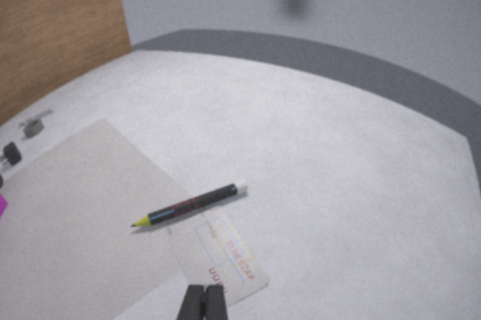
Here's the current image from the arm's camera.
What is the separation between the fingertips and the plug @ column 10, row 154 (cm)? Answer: 41.0 cm
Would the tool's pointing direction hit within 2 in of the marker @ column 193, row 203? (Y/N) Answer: Y
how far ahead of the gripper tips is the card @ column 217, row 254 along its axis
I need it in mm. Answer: 65 mm
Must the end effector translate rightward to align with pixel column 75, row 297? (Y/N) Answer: N
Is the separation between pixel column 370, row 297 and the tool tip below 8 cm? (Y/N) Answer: N
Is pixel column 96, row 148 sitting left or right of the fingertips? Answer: left
